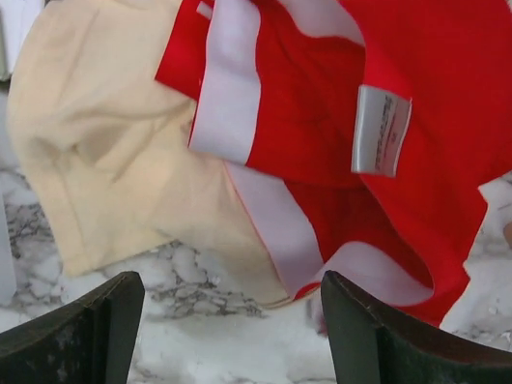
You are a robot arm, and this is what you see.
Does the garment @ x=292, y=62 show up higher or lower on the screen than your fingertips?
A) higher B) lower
A
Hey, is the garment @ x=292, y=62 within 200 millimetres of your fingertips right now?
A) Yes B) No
A
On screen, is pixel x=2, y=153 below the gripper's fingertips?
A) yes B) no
B
